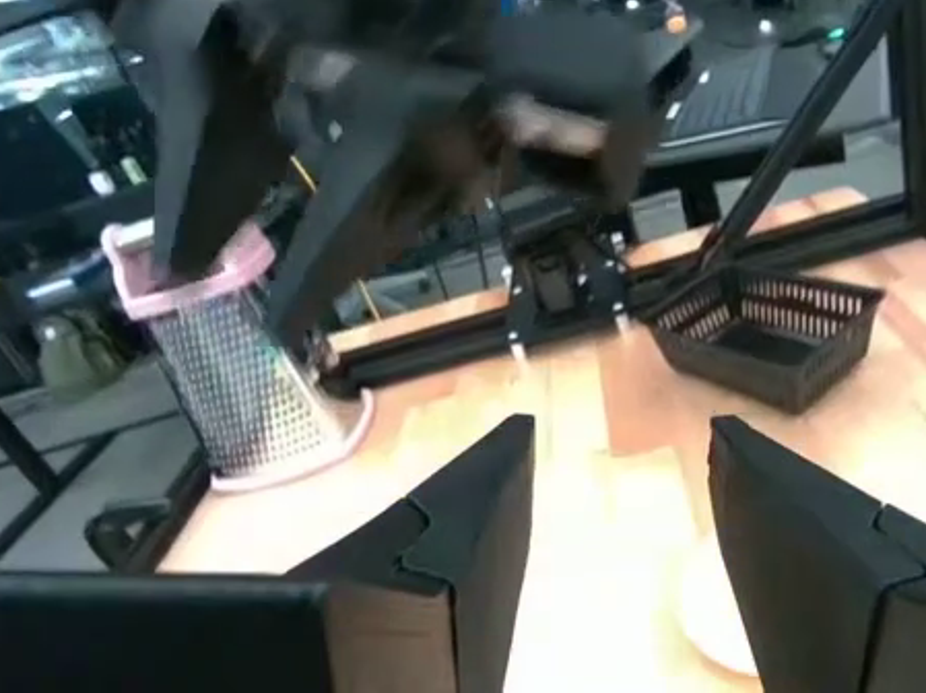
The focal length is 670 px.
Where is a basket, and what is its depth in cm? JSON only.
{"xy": [759, 331], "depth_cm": 57.5}
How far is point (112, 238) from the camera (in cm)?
53.9
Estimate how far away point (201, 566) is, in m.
0.528
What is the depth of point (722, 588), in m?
0.370
